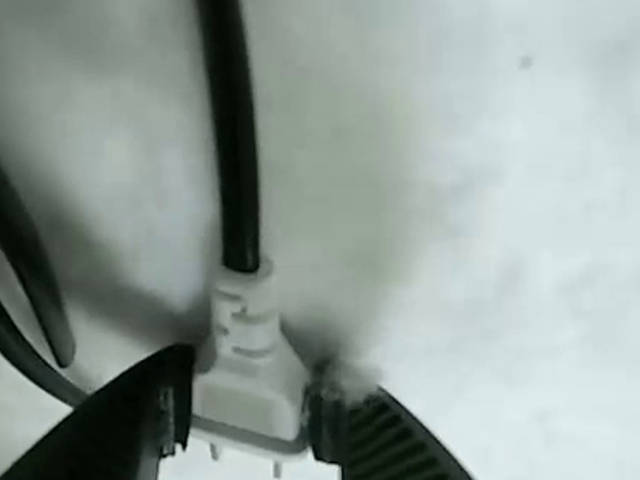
**Question:** Give me the range from the camera to point (579, 460).
**Answer:** That's 13.8 centimetres.

**Question:** Please compare the white two-prong plug at pixel (245, 406) and point (271, 5) and say which is nearer to the camera.
**Answer:** The nearer one is point (271, 5).

**Question:** Does point (299, 42) or point (96, 325) sit farther from the camera?
**Answer:** Farther: point (96, 325)

**Question:** what depth is point (614, 296) at
**Answer:** About 9.9 centimetres from the camera.

